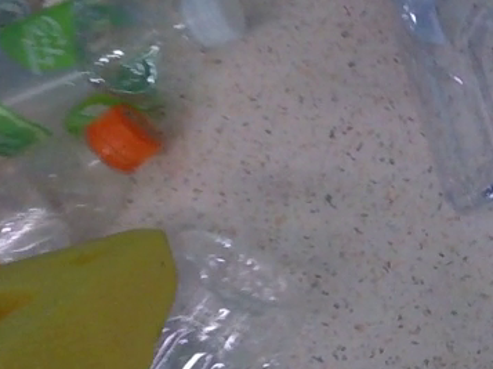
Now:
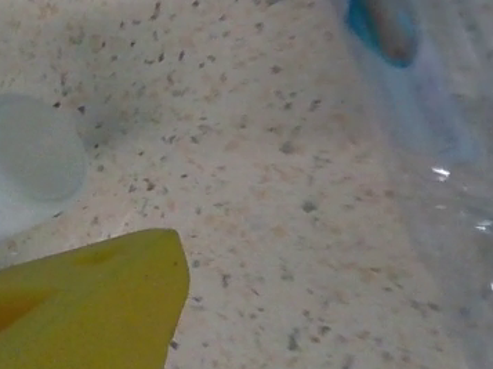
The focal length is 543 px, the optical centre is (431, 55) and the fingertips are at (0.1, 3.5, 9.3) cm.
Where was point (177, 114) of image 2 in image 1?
[290, 14]
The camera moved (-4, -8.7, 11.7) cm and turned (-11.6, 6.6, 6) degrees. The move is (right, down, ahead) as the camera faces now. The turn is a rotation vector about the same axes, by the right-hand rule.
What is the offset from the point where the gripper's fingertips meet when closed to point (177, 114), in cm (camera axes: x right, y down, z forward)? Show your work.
Match in image 1: (290, 14)
Lens distortion: small
With the camera's turn undone = (290, 14) rotated by (11.6, -6.6, -6) degrees = (205, -84)
Shift in y = -84 - 114 = -198 px
Pixels from centre = -84 - 55 = -139 px
Depth = (focal length * move down - pixels from centre * move ahead) / shift = (543 * (-8.7) - (-139) * 11.7) / (-198) = (-4724.1 - (-1626.3)) / (-198) = -3097.8 / (-198) = 15.6 cm
Right of the camera = (x - centre x) * depth / focal length = (177 - 431) * 15.6 / 543 = -7.3 cm
Down from the camera = (y - centre y) * depth / focal length = (114 - 55) * 15.6 / 543 = 1.7 cm
From the fingertips = (right, down, depth) - fingertips = (-7.3, 1.7, 15.6) - (0.1, 3.5, 9.3) = (-7.4, -1.8, 6.3) cm
If I closed now, would that point be between the fingertips? no
